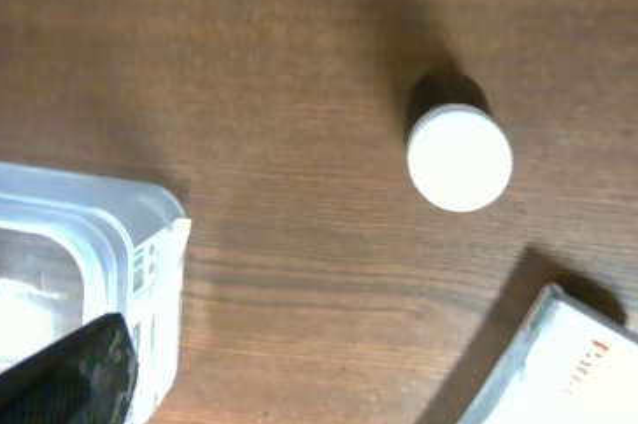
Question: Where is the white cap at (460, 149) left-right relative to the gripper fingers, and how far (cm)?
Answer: 2.3 cm to the right

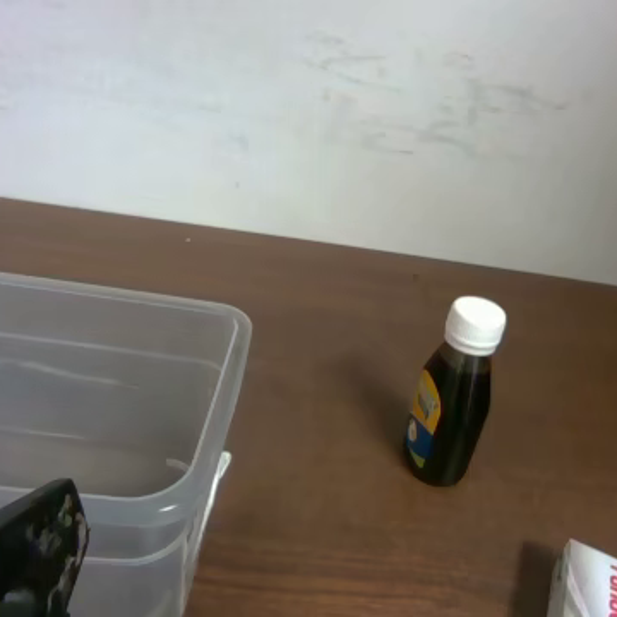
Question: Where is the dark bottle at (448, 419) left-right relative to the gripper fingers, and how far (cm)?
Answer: 5.2 cm to the right

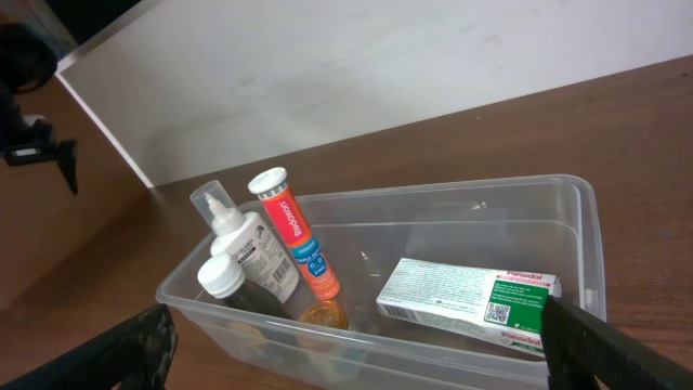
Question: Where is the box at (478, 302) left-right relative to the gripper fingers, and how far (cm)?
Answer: 9.2 cm to the right

